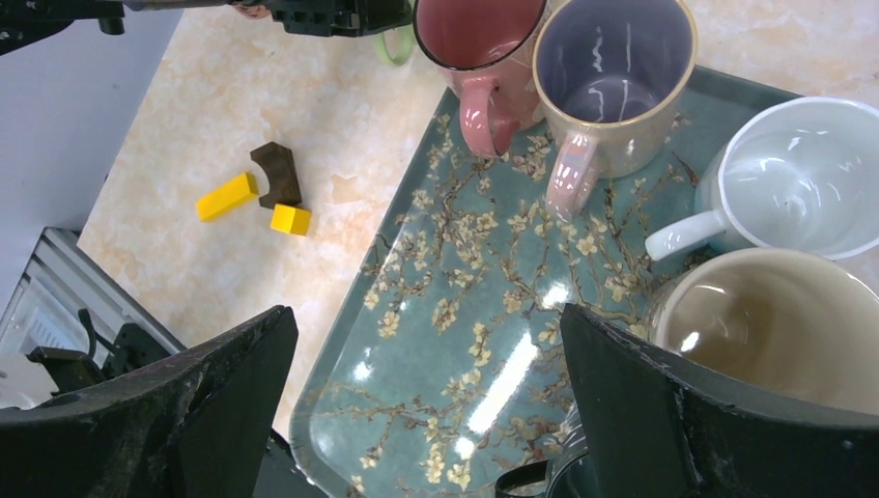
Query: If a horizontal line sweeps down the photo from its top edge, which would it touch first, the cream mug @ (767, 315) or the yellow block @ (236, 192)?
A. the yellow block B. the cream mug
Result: A
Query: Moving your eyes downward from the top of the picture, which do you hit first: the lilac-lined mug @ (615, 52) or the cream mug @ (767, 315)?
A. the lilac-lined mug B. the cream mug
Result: A
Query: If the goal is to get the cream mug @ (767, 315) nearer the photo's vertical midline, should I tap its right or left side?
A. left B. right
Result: B
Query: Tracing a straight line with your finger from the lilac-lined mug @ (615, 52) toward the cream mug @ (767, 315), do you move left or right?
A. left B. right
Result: B
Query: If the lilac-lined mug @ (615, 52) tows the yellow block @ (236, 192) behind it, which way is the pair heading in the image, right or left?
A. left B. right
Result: B
